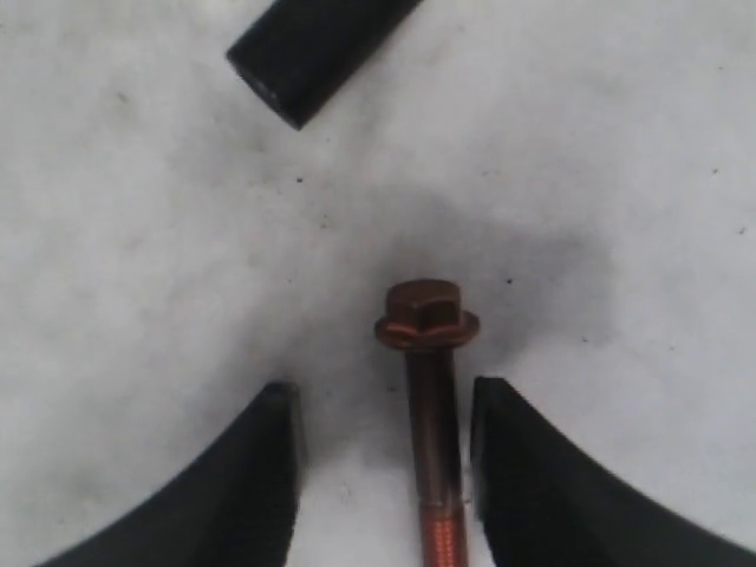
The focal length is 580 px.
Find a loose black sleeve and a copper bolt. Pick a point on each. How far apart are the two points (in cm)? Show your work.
Loose black sleeve: at (313, 49), depth ≈ 10.2 cm
Copper bolt: at (432, 390), depth ≈ 11.8 cm
Difference in the image plane ≈ 6.7 cm
Depth difference = 11.8 − 10.2 = 1.6 cm
Total distance = √(difference in the image plane² + depth difference²) = √(6.7² + 1.6²) = 6.9 cm
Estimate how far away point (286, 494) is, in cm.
10.3
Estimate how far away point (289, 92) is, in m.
0.10
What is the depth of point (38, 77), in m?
0.10
